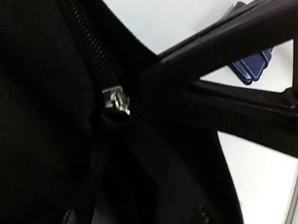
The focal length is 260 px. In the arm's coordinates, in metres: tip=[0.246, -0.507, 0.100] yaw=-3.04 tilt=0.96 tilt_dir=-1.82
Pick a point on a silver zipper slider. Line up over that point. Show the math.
Silver zipper slider: pixel (114, 101)
Spot straight below the gripper: (100, 212)
Offset right in the picture ~ -0.015 m (measured in the arm's xy plane; from this camera angle, the point appears right of the landing spot)
Offset up in the picture ~ 0.044 m
Picture right, in the arm's axes = (cos(yaw), sin(yaw)) = (cos(-3.04), sin(-3.04)) = (-0.995, -0.101)
Picture up, in the arm's axes = (-sin(yaw), cos(yaw)) = (0.101, -0.995)
Move = offset right * picture right + offset up * picture up = -0.015 * (-0.995, -0.101) + 0.044 * (0.101, -0.995) = (0.019, -0.042) m
Goal = tip + move = (0.246, -0.507) + (0.019, -0.042) = (0.265, -0.549) m
Length of the move = sqrt(0.019**2 + (-0.042)**2) = 0.046 m
Lined up before moving (within 0.02 m)? 0.046 >= 0.02, so no
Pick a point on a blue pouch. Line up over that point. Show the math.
Blue pouch: pixel (250, 66)
Spot straight below the gripper: (100, 212)
Offset right in the picture ~ 0.178 m
Offset up in the picture ~ 0.147 m
Picture right, in the arm's axes = (cos(yaw), sin(yaw)) = (cos(-3.04), sin(-3.04)) = (-0.995, -0.101)
Picture up, in the arm's axes = (-sin(yaw), cos(yaw)) = (0.101, -0.995)
Move = offset right * picture right + offset up * picture up = 0.178 * (-0.995, -0.101) + 0.147 * (0.101, -0.995) = (-0.162, -0.164) m
Goal = tip + move = (0.246, -0.507) + (-0.162, -0.164) = (0.084, -0.671) m
Length of the move = sqrt((-0.162)**2 + (-0.164)**2) = 0.231 m
Lined up before moving (within 0.02 m)? 0.231 >= 0.02, so no
